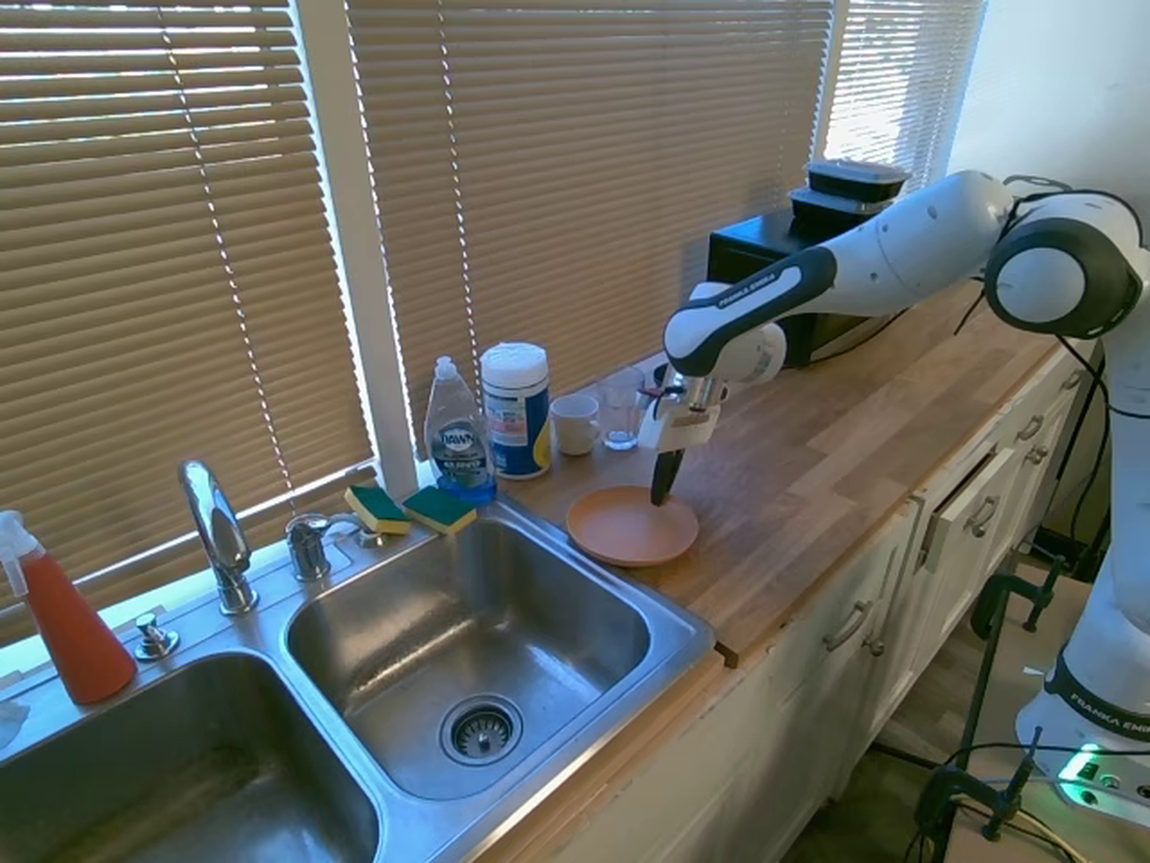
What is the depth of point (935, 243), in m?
0.745
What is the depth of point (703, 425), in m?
1.151
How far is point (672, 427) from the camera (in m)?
1.057
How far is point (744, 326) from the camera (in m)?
0.879
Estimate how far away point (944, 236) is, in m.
0.738
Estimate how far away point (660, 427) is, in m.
1.029
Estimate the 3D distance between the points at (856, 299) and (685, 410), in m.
0.321
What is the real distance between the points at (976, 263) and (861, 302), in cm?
11.8
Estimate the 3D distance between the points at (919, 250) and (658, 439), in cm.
41.7
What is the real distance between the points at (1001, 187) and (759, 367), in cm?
34.7
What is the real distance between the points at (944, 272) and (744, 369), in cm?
27.6
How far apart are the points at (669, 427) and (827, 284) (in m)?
0.318
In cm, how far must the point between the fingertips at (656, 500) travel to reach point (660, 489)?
2.5
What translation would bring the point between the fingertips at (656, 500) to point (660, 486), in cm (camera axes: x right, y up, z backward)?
0.4, 2.4, 1.9
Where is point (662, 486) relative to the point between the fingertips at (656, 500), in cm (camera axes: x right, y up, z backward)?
0.6, 2.4, 2.1
